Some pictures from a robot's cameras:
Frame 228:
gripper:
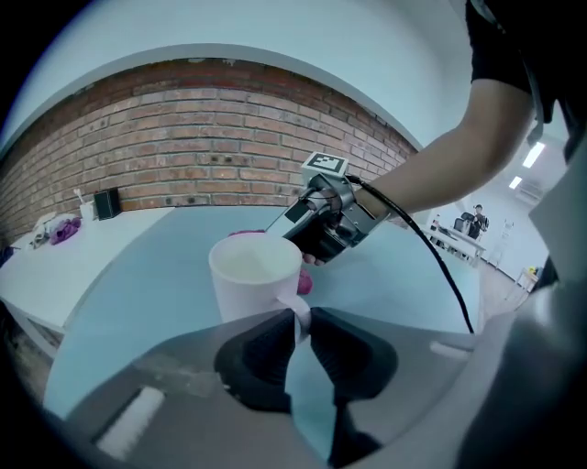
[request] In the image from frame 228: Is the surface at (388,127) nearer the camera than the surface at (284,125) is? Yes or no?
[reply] No.
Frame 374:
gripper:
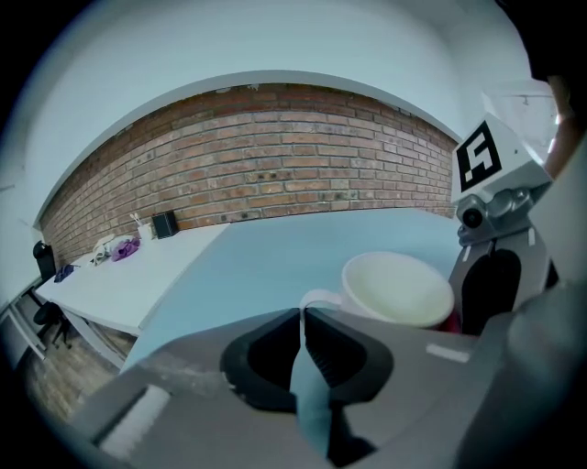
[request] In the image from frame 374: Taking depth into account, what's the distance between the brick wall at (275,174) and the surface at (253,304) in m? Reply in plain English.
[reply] 0.565 m
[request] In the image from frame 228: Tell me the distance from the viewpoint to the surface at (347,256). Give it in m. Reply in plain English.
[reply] Estimated at 0.329 m.
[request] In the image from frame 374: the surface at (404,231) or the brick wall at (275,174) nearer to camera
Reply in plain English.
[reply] The surface at (404,231), I think.
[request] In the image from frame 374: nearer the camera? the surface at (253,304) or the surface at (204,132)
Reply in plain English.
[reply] The surface at (253,304) is nearer.
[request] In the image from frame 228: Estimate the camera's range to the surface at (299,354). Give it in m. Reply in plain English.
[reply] I'd say 0.120 m.
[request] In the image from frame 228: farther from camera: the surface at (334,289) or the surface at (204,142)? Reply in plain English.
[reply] The surface at (204,142) is the more distant one.
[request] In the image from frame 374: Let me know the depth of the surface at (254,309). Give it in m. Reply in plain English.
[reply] 0.174 m.
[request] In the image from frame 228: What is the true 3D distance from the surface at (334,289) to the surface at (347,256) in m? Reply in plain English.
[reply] Approximately 0.128 m.
